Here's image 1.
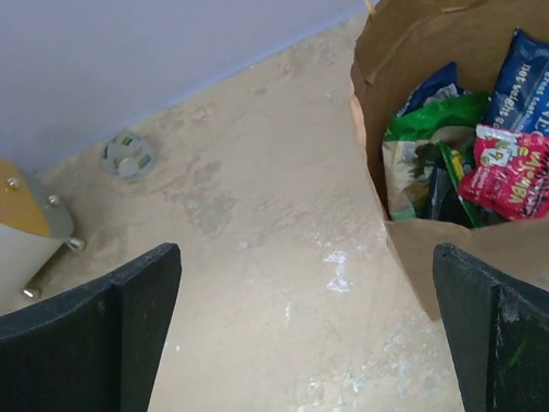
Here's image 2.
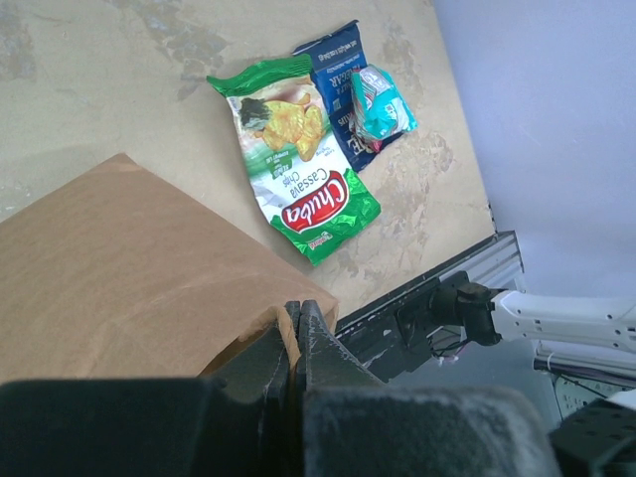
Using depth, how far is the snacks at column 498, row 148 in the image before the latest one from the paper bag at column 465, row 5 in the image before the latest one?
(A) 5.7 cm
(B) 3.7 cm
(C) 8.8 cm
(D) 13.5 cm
(D)
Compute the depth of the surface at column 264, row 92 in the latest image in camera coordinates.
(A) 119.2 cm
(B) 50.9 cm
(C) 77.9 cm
(B)
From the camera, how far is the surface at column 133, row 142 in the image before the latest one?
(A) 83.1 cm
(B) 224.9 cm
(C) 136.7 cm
(A)
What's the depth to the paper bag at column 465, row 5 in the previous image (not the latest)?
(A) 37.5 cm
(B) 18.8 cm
(A)
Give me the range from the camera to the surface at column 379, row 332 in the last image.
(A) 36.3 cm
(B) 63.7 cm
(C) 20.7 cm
(B)
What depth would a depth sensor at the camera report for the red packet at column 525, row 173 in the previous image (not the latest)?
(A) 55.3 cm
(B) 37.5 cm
(B)
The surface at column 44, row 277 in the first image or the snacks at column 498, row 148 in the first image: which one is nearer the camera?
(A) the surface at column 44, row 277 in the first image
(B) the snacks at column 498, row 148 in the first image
(B)
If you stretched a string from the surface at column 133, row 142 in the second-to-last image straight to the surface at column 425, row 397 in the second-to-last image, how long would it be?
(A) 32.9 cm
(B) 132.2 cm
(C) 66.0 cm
(C)
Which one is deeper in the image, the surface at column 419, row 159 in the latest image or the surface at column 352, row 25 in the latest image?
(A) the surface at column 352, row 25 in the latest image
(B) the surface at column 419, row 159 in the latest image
(B)
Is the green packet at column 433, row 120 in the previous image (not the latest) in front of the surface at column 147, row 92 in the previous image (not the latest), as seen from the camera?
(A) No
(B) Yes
(B)
